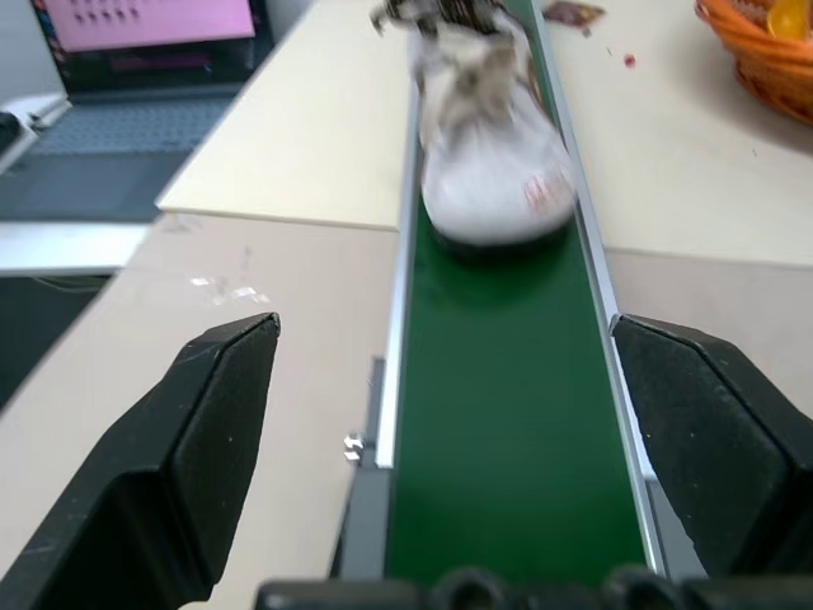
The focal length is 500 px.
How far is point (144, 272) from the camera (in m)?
0.327
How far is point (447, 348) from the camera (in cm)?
19.1
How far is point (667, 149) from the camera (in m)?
0.358
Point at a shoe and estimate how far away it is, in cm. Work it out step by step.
Pixel: (498, 187)
Edge pixels: (419, 134), (540, 103)
Size in the image = √((540 − 419)² + (134 − 103)²) = 125 px
Real size ≈ 5.4 cm
Distance from the camera = focal length × real size / size in the image = 500 × 5.4 / 125 = 21.6 cm
